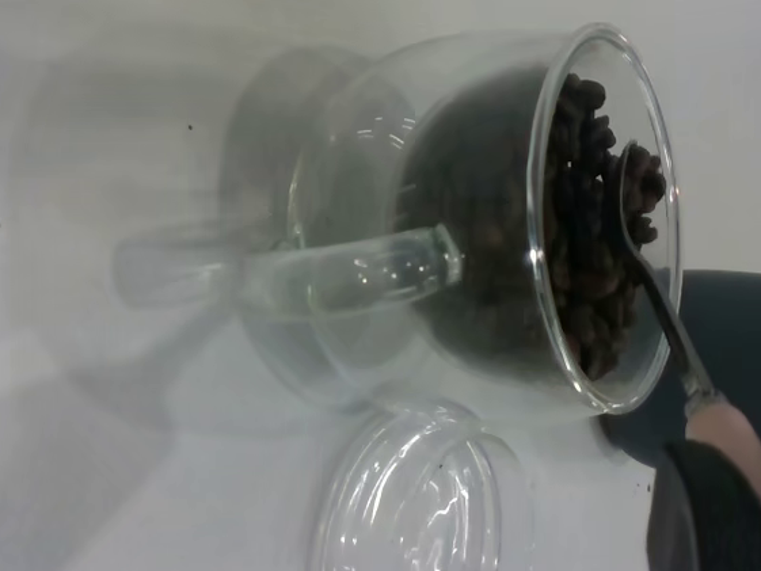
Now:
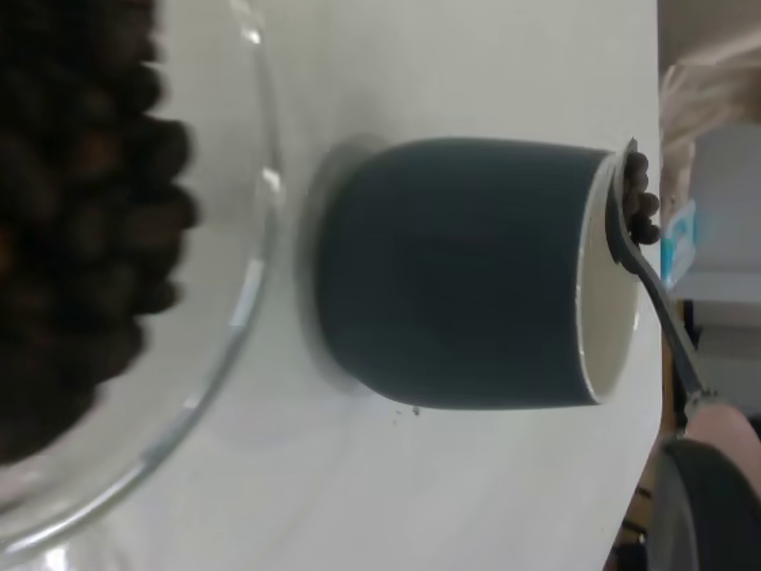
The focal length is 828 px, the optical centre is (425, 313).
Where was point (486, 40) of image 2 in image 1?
[696, 209]
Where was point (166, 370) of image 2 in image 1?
[519, 415]
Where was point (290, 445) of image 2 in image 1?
[576, 492]
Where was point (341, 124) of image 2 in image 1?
hidden
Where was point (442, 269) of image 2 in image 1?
[704, 361]
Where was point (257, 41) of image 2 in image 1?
hidden
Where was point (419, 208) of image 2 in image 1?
[684, 319]
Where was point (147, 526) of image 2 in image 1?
[505, 521]
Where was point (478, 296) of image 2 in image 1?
[733, 380]
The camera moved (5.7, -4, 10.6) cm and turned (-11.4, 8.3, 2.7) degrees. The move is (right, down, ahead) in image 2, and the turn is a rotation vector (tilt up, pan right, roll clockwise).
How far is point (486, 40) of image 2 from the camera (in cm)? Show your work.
Match in image 1: (696, 209)
Lens distortion: small
Corrected for the turn = (696, 209) rotated by (11.4, -8.3, -2.7) degrees = (568, 32)
Disparity in x = 568 - 486 = 82 px
Pixels from centre = 568 - 425 = 143 px
Depth = (focal length * move right - pixels from centre * move ahead) / disparity = (828 * 5.7 - 143 * 10.6) / 82 = (4719.6 - 1515.8) / 82 = 3203.8 / 82 = 39.1 cm
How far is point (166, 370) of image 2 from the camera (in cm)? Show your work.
Match in image 1: (519, 415)
Lens distortion: small
Corrected for the turn = (519, 415) rotated by (11.4, -8.3, -2.7) degrees = (399, 248)
Disparity in x = 399 - 166 = 233 px
Pixels from centre = 399 - 425 = -26 px
Depth = (focal length * move right - pixels from centre * move ahead) / disparity = (828 * 5.7 - (-26) * 10.6) / 233 = (4719.6 - (-275.6)) / 233 = 4995.2 / 233 = 21.4 cm
